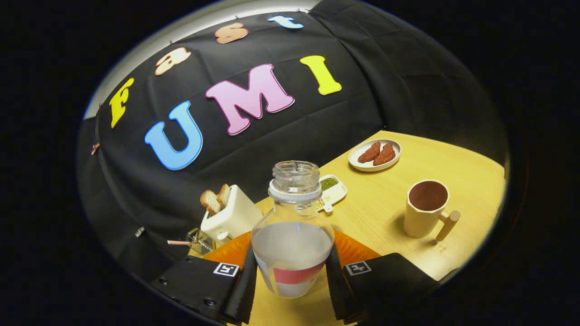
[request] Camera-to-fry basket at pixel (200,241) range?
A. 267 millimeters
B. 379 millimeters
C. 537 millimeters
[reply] B.
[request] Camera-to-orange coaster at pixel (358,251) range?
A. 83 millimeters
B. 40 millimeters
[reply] A.
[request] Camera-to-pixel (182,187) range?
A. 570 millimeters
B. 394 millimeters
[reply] A.
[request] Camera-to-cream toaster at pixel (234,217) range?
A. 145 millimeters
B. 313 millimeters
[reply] B.
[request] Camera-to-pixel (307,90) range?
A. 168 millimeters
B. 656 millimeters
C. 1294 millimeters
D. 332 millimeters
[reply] B.
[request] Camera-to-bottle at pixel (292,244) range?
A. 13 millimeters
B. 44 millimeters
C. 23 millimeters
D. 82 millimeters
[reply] D.
